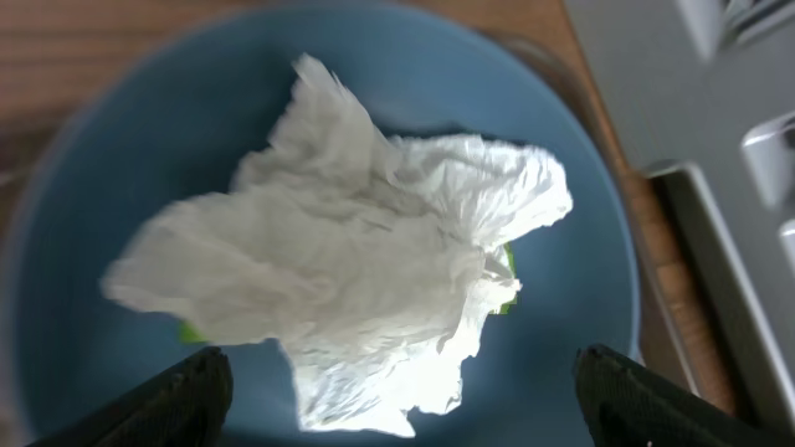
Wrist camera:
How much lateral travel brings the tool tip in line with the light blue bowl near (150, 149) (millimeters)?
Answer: left by 85 millimeters
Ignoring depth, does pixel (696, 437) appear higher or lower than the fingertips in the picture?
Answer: lower
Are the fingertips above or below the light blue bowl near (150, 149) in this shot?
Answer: below
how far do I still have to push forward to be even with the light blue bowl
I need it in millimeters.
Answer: approximately 63 millimeters
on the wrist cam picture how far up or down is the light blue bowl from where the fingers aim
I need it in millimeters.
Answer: up by 35 millimeters
